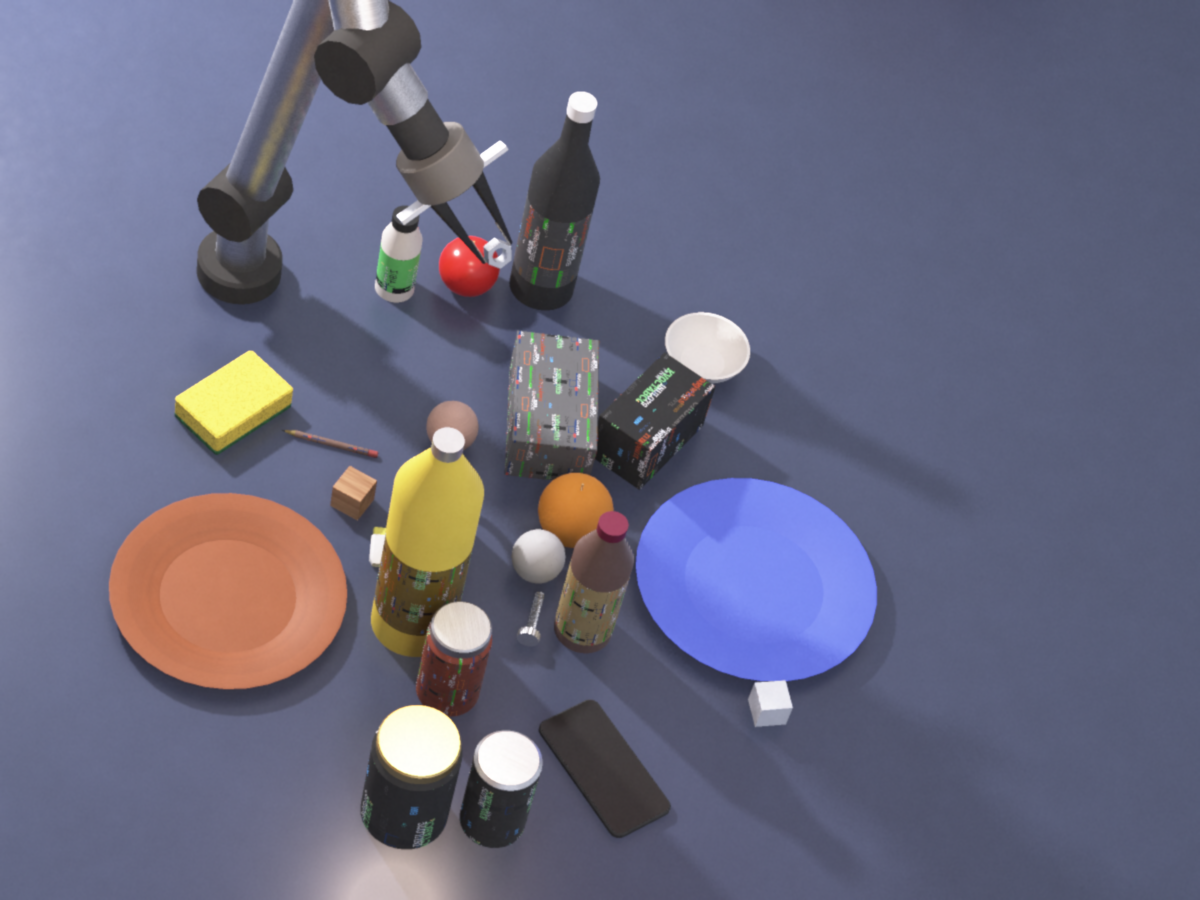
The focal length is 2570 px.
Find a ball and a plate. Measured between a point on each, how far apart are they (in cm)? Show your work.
Ball: at (454, 419), depth ≈ 277.5 cm
Plate: at (756, 579), depth ≈ 277.5 cm
Gap across the image ≈ 36.9 cm
Depth gap = 277.5 - 277.5 = 0.0 cm
Total distance = sqrt(gap across the image^2 + depth gap^2) = sqrt(36.9^2 + 0.0^2) = 36.9 cm
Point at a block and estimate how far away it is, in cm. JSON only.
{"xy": [770, 703], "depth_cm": 264.6}
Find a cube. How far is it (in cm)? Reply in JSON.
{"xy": [353, 493], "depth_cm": 271.8}
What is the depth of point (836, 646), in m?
2.727
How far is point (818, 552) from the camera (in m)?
2.808
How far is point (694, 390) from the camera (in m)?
2.832
